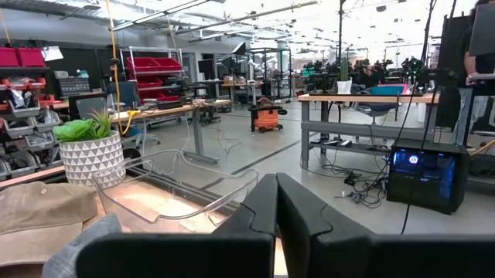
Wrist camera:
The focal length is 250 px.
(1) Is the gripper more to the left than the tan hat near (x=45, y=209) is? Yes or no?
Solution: No
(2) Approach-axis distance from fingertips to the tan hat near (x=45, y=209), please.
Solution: 0.229 metres
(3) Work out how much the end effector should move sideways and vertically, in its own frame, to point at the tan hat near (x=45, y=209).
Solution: Left: 0.333 metres and down: 0.184 metres
